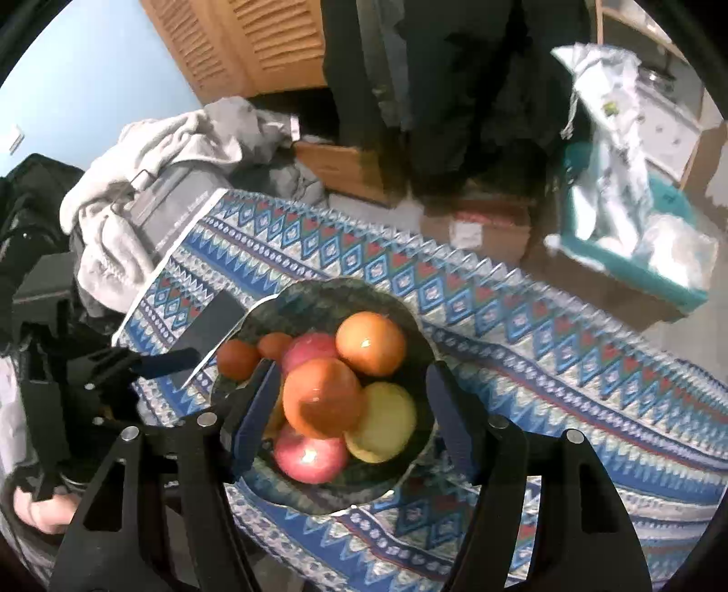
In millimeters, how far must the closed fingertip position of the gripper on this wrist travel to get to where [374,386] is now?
111

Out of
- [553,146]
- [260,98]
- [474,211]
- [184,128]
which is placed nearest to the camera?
[553,146]

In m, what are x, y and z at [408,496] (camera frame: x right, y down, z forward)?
(0.051, 0.182, 0.201)

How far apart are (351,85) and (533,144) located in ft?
1.176

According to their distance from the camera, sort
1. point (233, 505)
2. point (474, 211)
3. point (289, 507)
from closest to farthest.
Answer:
point (289, 507) < point (233, 505) < point (474, 211)

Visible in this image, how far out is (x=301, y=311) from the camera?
342 mm

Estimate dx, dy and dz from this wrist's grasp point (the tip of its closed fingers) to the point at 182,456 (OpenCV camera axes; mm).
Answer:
(-46, 6, -74)

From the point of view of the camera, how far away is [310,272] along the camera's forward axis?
0.378m

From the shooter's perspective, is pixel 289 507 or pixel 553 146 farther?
pixel 553 146

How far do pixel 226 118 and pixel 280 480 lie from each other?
80.0 centimetres

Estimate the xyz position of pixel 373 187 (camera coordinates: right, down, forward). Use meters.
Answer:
(0.063, -0.321, 0.801)

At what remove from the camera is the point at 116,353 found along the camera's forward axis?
0.161 meters

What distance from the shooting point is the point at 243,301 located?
0.390m

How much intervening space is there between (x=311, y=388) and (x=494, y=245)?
57.4 centimetres

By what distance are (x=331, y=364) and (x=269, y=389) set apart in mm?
104

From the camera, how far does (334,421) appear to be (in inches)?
7.24

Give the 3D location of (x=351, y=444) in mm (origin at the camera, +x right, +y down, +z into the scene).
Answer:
(0, 121, 205)

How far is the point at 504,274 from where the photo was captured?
11.15 inches

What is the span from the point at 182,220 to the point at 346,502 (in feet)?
1.857

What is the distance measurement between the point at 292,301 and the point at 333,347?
0.092 metres

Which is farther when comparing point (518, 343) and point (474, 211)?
point (474, 211)

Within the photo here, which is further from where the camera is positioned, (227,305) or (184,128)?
(184,128)

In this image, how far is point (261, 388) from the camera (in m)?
0.094

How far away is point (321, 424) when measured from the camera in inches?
7.19

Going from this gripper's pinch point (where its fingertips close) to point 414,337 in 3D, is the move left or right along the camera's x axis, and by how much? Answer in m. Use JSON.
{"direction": "right", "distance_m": 0.056}

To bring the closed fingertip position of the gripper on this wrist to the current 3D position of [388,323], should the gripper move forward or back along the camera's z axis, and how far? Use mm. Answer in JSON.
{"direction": "forward", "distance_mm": 124}

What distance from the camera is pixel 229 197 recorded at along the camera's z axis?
19.21 inches
